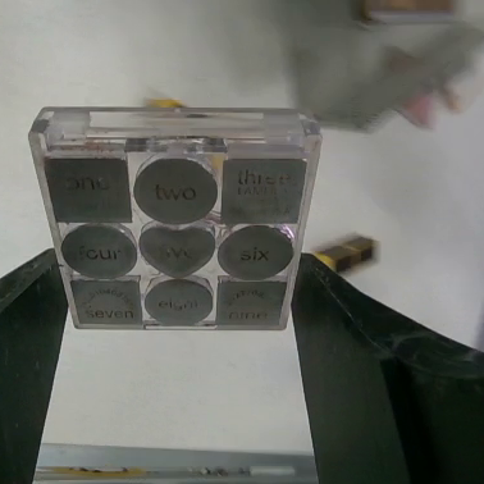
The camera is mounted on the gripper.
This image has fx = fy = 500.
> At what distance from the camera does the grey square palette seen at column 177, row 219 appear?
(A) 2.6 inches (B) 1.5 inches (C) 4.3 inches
(C)
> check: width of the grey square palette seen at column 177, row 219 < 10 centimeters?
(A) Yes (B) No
(A)
